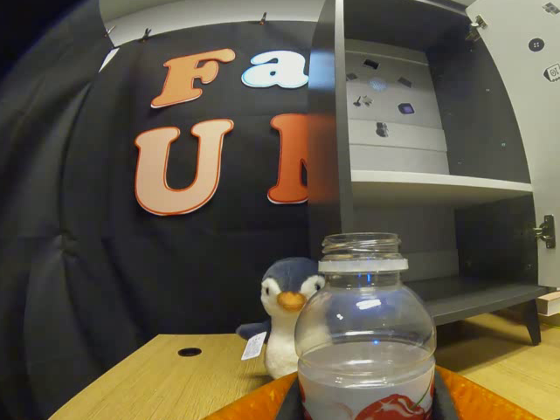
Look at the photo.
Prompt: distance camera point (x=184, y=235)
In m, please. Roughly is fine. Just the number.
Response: 0.75

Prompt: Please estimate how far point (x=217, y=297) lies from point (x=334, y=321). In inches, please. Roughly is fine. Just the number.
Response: 27

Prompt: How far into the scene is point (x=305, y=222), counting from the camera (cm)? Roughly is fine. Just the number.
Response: 73

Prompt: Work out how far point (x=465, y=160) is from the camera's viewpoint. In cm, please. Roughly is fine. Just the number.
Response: 54

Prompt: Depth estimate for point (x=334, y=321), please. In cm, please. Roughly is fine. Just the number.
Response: 10

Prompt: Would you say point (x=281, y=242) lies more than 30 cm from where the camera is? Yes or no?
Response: yes

